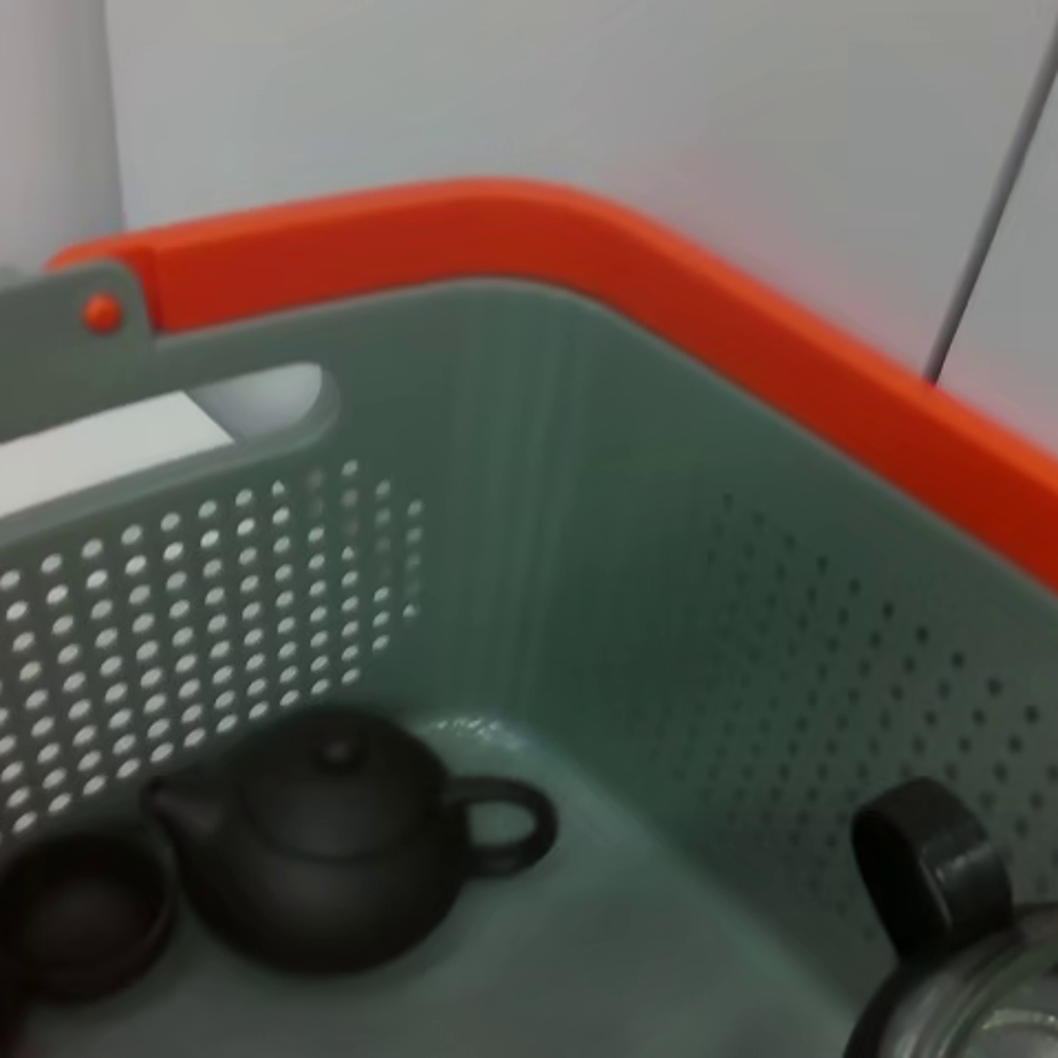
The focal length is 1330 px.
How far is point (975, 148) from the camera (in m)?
0.28
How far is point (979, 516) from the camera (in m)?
0.30
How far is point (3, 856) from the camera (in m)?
0.37
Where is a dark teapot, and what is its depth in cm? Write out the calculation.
Location: (329, 849)
Endpoints: (195, 905), (467, 778)
Size in pixels = sqrt((467 - 195)**2 + (905 - 778)**2) = 300 px
Real size ~ 8.2 cm
Depth = focal length * real size / size in pixels = 1330 * 8.2 / 300 = 36.4 cm
